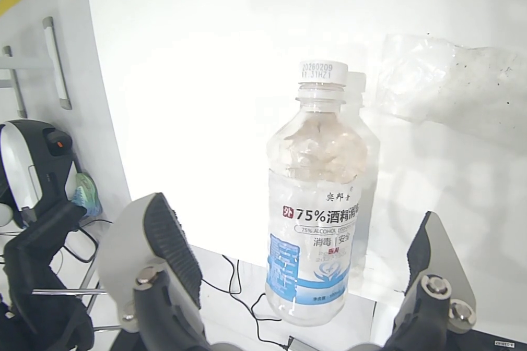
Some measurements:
Measure the width of the white-and-blue label at <312, 217> from the image. Give it in centimetres.
Answer: roughly 5 cm
How far from the camera would you say the white-and-blue label at <312, 217> is, in centimetres?
Answer: roughly 14 cm
